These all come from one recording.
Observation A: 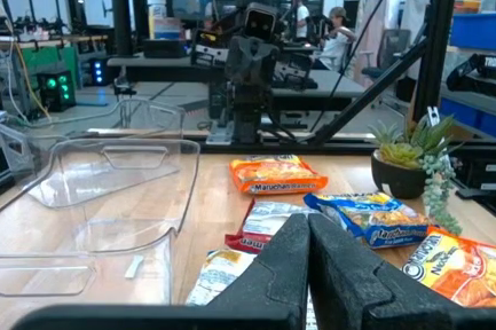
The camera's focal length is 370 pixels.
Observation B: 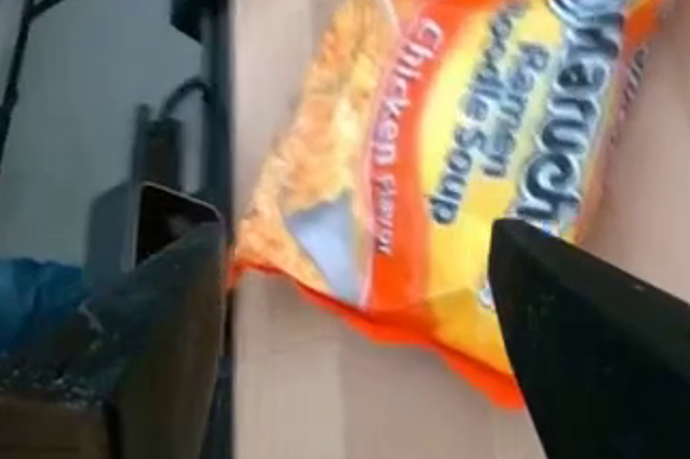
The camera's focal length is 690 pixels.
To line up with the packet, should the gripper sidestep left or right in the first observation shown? Right.
